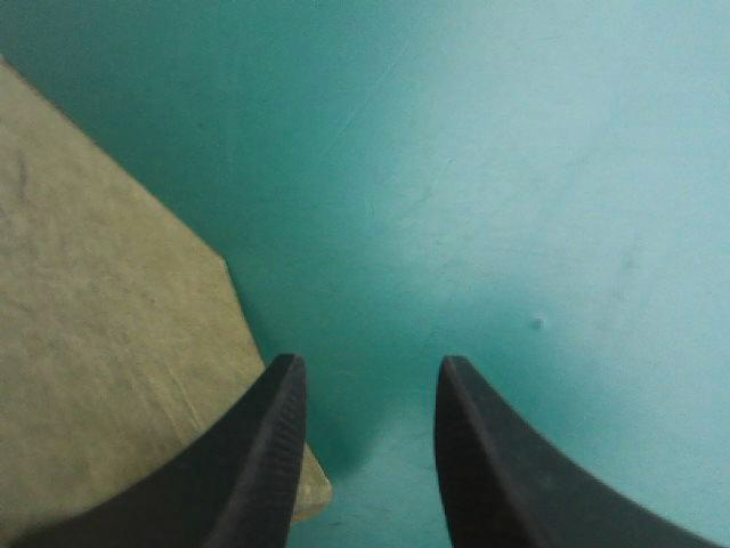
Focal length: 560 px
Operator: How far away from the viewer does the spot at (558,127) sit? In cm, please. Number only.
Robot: 20.7
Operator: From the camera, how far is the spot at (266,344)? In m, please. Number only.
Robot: 0.226
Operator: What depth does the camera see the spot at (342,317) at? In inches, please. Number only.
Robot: 8.6
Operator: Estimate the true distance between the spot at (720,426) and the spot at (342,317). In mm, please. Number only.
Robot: 132
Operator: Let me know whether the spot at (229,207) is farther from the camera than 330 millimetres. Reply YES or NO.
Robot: NO.
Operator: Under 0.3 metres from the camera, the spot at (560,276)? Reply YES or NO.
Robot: YES.
